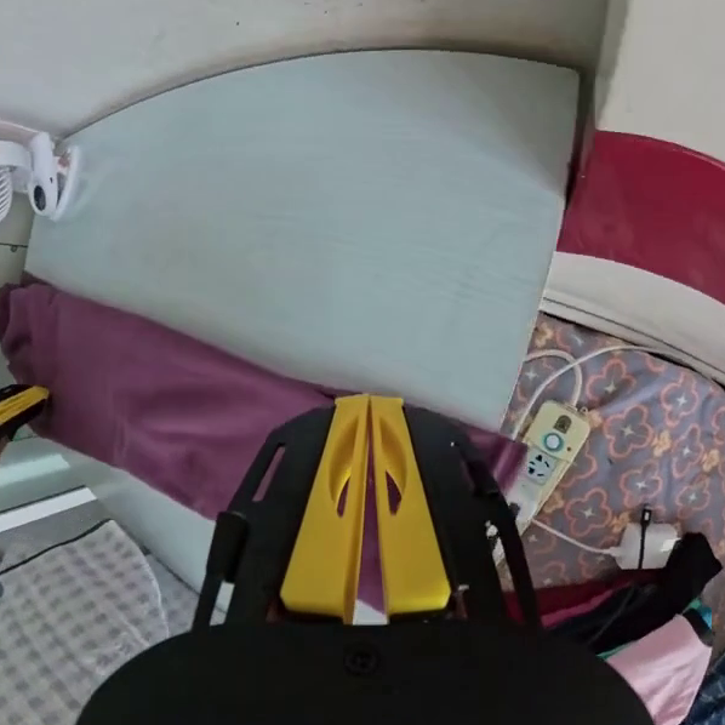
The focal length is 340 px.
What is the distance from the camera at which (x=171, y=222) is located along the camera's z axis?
287mm

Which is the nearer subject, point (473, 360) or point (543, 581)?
point (473, 360)

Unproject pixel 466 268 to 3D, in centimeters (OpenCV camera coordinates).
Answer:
(6.2, -5.7, 19.6)

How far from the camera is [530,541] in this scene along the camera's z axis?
1.218 feet

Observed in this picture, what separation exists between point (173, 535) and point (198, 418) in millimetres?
153

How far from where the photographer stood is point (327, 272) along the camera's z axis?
0.229m

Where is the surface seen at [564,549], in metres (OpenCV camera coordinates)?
(0.264, 0.238, 0.350)

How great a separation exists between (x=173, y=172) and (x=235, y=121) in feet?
0.279

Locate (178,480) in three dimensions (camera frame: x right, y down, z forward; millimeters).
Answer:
(-175, 109, 280)

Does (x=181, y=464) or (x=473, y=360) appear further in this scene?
(x=181, y=464)

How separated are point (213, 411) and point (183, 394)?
3.8 centimetres

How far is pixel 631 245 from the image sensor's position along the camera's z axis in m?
0.174

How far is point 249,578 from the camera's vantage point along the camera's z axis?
0.189ft

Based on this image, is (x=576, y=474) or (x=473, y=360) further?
(x=576, y=474)

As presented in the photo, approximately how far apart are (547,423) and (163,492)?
0.421 meters

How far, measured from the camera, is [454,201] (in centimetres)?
19.8

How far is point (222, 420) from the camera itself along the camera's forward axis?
0.261 m

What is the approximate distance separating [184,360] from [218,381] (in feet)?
0.144

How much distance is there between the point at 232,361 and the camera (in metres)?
0.256

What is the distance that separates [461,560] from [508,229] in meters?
0.188

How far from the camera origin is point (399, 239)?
21.0cm
